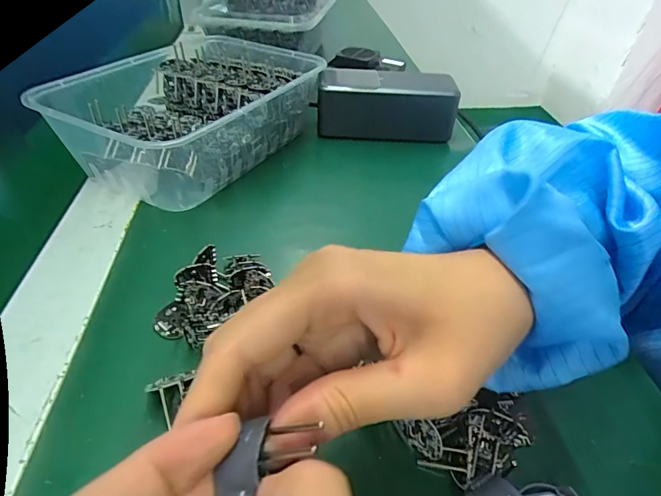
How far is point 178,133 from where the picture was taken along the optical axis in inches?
13.64

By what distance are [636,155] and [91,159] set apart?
14.50 inches

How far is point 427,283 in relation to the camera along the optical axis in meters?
0.134

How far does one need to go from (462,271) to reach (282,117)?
271 millimetres

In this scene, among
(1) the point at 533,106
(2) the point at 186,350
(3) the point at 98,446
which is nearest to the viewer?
(3) the point at 98,446

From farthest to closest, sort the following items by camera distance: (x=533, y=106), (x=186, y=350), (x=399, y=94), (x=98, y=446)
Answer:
(x=533, y=106)
(x=399, y=94)
(x=186, y=350)
(x=98, y=446)

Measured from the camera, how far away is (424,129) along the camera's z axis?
1.329 feet

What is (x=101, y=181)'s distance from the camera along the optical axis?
0.334 m

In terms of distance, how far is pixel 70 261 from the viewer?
275 mm

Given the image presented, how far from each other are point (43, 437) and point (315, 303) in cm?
14.9

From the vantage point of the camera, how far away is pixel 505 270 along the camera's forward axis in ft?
0.485

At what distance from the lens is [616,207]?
0.216m

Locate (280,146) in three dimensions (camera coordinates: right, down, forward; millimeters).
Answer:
(-46, -93, 390)

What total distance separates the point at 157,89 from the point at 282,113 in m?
0.118

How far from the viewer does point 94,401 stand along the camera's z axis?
0.199 meters

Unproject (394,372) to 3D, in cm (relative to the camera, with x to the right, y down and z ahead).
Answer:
(2.0, 3.8, 12.9)

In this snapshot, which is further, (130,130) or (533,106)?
(533,106)

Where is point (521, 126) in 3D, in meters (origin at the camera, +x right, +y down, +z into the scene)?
(0.115, -0.073, 0.256)

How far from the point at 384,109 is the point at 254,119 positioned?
0.406 ft

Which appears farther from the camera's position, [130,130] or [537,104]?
[537,104]

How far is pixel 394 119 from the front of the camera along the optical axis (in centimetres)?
40.0

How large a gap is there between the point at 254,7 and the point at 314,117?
0.659ft

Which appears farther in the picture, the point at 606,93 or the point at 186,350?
the point at 606,93
